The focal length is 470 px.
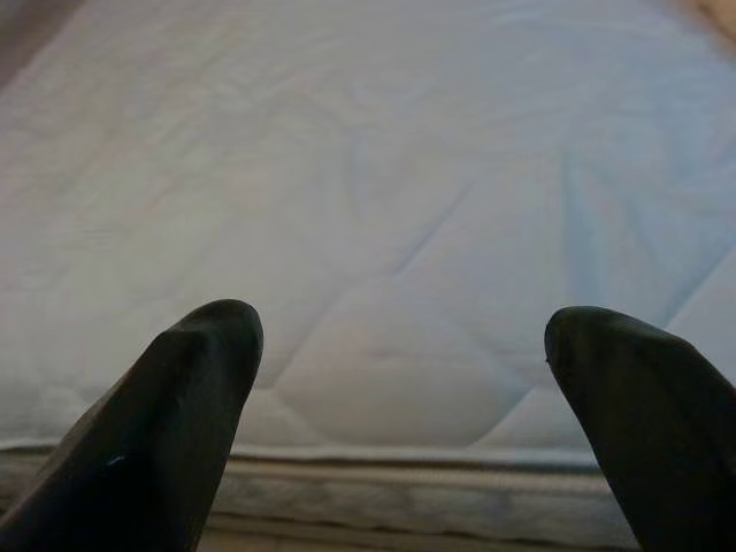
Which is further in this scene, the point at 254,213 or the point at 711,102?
the point at 254,213

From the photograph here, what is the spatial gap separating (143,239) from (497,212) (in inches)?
11.52

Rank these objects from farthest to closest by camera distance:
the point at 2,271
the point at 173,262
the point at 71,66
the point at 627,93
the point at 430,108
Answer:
the point at 71,66
the point at 2,271
the point at 173,262
the point at 430,108
the point at 627,93

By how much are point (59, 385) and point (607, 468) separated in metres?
0.395

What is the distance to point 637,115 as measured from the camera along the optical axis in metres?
0.240

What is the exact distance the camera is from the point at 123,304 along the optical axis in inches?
14.08

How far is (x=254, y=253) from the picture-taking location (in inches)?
12.57

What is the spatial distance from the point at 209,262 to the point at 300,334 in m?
0.104

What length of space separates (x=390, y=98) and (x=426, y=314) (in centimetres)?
18.1

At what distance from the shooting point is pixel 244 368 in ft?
0.311

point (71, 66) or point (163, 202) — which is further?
point (71, 66)

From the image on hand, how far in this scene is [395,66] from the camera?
0.367 meters

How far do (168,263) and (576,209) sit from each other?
0.939 ft

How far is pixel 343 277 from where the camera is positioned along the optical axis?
277 millimetres

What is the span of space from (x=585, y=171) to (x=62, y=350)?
0.391m

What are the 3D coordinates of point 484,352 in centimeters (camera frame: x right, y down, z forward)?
(5.5, 3.8, 23.3)

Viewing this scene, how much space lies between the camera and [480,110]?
294 millimetres

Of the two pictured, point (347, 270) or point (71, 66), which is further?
point (71, 66)

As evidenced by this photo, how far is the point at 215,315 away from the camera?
0.092 meters

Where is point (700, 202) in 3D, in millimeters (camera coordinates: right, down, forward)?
(144, -32, 207)

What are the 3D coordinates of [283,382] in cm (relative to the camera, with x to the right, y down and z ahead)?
(-5.4, 6.3, 27.9)

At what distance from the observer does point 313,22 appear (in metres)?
0.483

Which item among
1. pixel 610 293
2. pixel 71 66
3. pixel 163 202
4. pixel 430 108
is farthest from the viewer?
pixel 71 66
